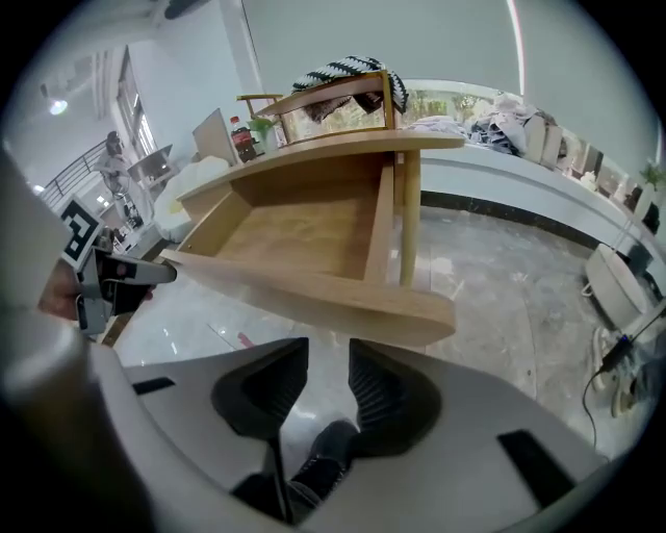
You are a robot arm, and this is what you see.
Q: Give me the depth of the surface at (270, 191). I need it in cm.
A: 40.1 cm
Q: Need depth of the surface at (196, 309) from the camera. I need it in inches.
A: 25.0 in
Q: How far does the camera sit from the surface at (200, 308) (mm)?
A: 638 mm
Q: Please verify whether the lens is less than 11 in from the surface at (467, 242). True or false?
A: False
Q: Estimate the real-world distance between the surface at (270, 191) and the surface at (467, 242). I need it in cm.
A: 85.2 cm
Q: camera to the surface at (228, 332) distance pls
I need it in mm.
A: 526 mm
